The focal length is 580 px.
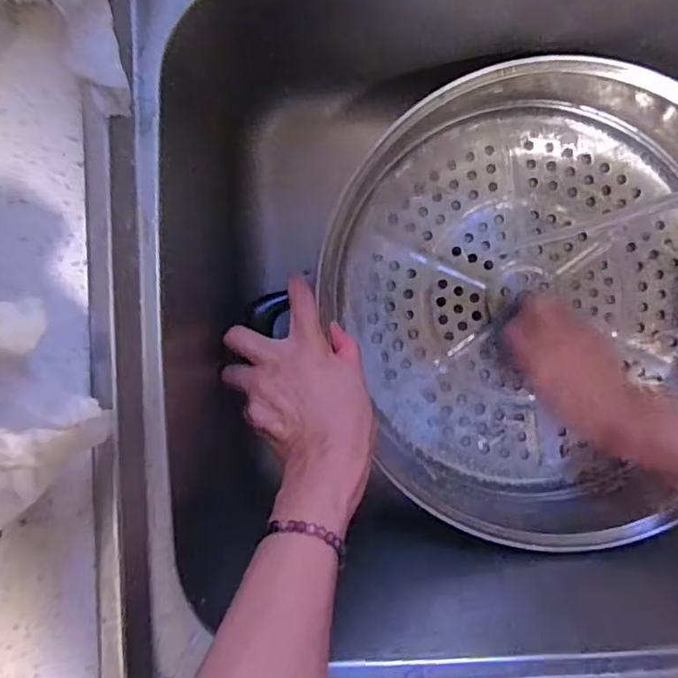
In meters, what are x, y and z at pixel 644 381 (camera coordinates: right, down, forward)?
(0.273, 0.037, 0.514)

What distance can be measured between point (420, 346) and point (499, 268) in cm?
9.9

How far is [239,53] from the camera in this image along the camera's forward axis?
433 millimetres

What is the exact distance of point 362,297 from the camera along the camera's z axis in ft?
1.689

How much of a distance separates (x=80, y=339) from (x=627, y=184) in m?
0.453

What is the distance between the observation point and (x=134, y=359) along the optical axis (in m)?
0.310

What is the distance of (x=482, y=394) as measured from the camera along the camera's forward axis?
525 millimetres

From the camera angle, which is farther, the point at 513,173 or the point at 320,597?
the point at 513,173

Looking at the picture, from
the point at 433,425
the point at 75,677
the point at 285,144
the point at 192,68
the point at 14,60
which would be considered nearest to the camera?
the point at 14,60

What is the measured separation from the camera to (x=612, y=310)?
0.513m

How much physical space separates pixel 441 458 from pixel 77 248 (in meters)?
0.351

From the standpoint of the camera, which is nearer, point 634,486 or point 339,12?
point 339,12

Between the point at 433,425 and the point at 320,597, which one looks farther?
the point at 433,425

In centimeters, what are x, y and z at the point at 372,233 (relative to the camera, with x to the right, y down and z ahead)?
(3.1, -9.4, 50.9)

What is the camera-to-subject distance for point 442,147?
502mm

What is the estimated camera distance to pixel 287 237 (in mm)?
495

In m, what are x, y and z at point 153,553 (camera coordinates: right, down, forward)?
(-0.098, 0.113, 0.328)

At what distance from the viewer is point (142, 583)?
325mm

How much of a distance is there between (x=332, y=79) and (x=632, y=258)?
0.308 metres

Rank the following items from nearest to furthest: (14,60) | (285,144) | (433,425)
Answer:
(14,60), (285,144), (433,425)

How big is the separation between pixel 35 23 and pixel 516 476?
1.583ft

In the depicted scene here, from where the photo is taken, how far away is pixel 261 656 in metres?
0.283
